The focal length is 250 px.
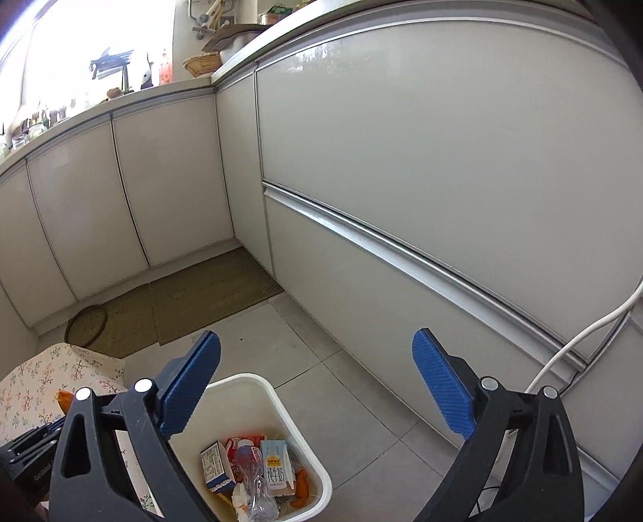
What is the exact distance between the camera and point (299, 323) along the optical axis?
2.477 feet

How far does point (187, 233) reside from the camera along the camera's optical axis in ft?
2.982

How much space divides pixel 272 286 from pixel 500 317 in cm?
77.5

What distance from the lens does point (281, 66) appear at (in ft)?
1.197

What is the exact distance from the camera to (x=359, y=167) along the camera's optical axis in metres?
0.327

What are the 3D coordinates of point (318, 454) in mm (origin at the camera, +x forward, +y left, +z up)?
(422, -5, -409)

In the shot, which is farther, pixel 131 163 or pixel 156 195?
pixel 156 195

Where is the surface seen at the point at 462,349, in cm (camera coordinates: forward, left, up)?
(27.6, -19.5, -11.2)

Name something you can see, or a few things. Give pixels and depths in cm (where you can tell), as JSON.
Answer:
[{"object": "bin", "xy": [257, 382], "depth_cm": 31.6}, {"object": "cluttered countertop", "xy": [161, 90], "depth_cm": 56.6}, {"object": "milk carton", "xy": [275, 466], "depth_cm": 33.2}, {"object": "small blue-and-white box", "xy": [217, 466], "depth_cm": 30.8}, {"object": "crumpled clear plastic bottle", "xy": [253, 474]}, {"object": "white cable", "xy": [604, 321]}]

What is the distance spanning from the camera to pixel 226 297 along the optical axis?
2.789 feet

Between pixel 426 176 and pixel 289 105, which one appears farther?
pixel 289 105

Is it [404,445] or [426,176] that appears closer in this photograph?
[426,176]

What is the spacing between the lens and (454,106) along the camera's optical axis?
7.15 inches

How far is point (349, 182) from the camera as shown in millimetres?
358

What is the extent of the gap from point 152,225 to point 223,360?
588 mm

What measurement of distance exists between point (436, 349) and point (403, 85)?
276mm

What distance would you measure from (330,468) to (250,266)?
2.625 ft

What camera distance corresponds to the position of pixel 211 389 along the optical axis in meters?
0.298
